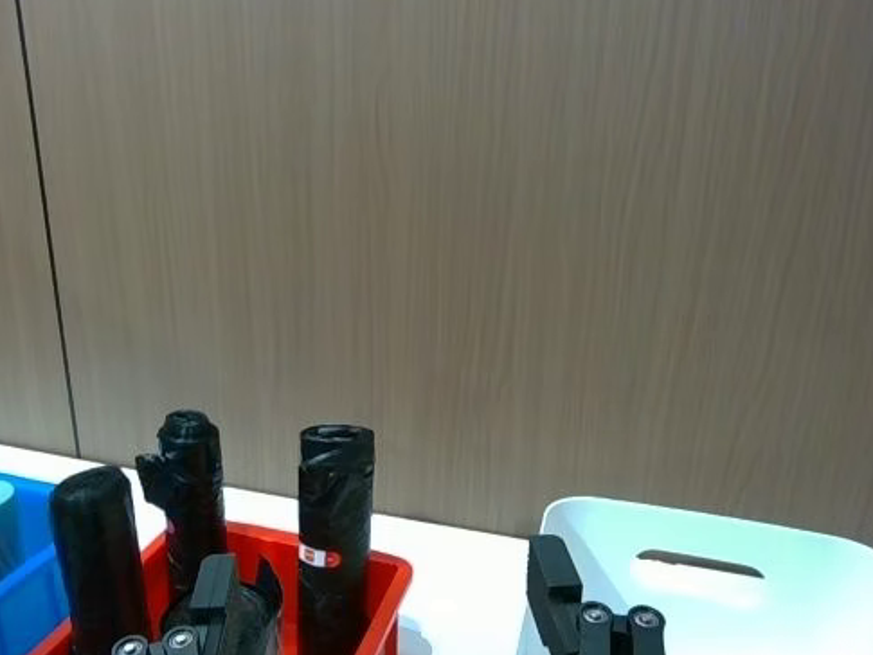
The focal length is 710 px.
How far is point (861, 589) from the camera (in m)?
0.399
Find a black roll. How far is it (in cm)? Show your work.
Location: (337, 468)
Endpoints: (299, 556), (366, 556)
Span in the image = 366 - 299 = 67 px
Real span ≈ 4.0 cm
Depth = focal length × real span / span in the image = 710 × 4.0 / 67 = 42.4 cm
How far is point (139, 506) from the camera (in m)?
0.661
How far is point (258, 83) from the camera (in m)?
0.567
